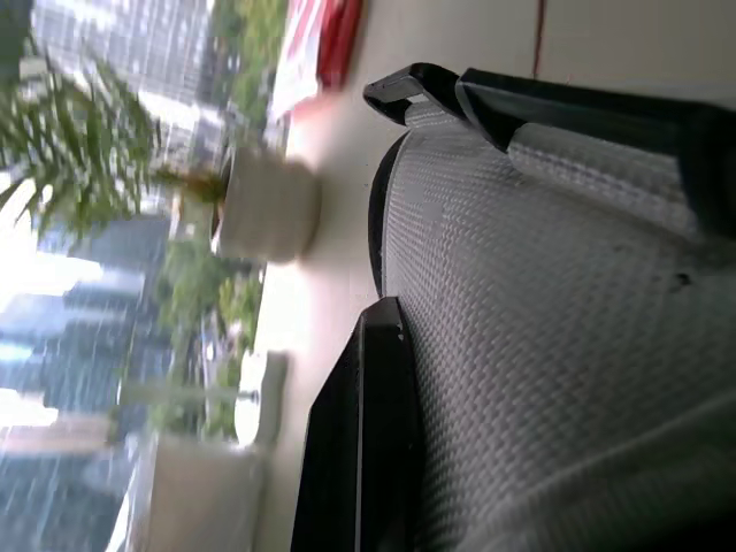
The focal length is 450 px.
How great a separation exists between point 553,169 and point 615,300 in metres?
0.021

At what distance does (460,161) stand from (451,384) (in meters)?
0.041

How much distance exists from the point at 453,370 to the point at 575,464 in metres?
0.021

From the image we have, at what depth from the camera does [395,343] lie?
0.071 m

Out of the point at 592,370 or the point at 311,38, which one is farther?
the point at 311,38

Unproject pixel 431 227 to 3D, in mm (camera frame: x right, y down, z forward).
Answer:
(12, -10, 86)

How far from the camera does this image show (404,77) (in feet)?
0.299

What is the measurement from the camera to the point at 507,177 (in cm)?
7.1

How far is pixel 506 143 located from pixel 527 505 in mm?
52

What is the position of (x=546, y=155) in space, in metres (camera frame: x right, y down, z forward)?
(0.024, -0.017, 0.062)

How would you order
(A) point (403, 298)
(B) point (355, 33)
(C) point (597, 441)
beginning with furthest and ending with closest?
(B) point (355, 33) → (A) point (403, 298) → (C) point (597, 441)

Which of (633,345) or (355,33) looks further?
(355,33)

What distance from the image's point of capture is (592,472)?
0.060 m

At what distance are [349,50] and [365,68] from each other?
0.059m

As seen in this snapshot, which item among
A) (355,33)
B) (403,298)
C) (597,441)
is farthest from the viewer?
(355,33)

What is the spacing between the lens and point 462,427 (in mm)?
64

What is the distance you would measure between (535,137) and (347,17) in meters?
0.442

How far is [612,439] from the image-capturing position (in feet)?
0.198

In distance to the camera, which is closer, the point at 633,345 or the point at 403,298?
the point at 633,345

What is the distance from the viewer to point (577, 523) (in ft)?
0.193

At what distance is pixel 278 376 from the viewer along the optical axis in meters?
0.472

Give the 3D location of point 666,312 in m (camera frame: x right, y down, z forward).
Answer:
(0.041, 0.005, 0.062)

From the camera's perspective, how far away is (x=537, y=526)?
61 mm
